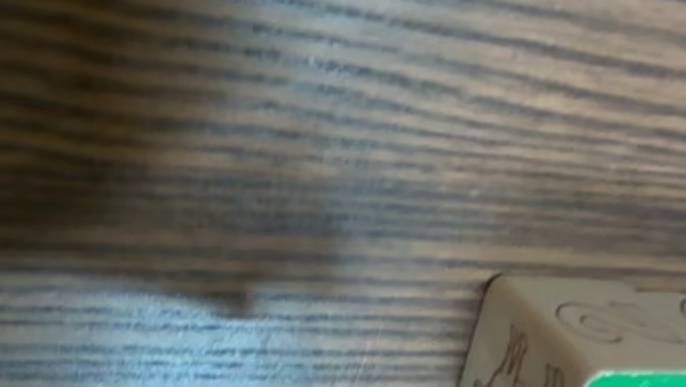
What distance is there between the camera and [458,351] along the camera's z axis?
4.89 inches

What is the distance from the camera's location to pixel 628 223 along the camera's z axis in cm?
12.3

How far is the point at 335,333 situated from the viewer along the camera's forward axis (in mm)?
115

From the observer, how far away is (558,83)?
4.29 inches

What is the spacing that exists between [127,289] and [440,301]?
0.180 ft

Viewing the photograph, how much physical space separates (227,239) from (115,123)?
0.025m

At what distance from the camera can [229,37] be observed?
93 mm

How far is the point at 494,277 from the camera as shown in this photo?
0.394ft

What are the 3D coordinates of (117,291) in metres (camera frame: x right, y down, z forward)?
(-0.036, 0.016, 0.102)

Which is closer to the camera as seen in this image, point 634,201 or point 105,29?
point 105,29

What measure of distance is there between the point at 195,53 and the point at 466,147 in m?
0.046

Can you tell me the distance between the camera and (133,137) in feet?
0.309

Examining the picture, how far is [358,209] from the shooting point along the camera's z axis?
0.108m

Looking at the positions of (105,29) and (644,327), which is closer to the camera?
(105,29)

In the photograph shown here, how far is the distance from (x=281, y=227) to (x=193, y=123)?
0.073 feet

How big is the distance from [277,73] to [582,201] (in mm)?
61

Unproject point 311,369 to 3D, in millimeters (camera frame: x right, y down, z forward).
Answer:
(-6, 32, 117)

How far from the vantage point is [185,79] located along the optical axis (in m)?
0.093

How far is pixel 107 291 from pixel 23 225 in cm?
1.6

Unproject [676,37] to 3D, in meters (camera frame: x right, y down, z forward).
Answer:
(0.056, -0.026, 0.112)
